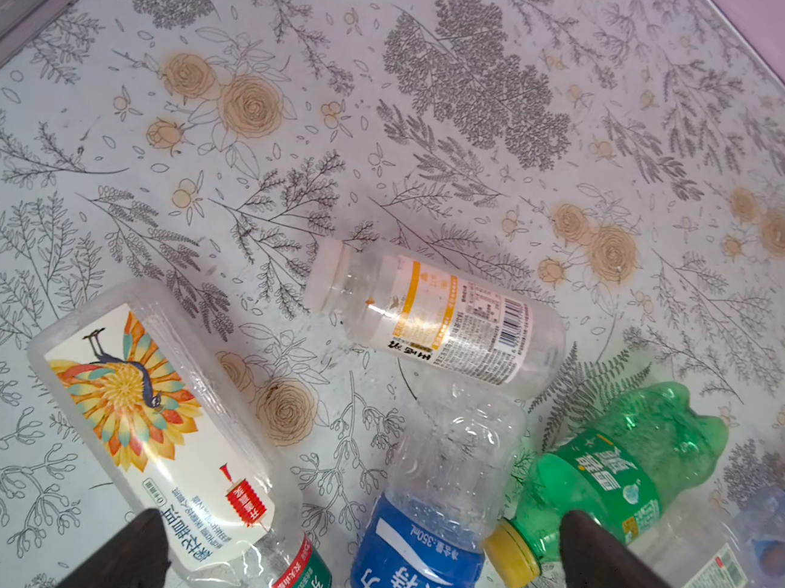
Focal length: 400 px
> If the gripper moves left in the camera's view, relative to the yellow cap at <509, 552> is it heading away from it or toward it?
away from it
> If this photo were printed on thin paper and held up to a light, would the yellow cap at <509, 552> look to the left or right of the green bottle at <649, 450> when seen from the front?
left
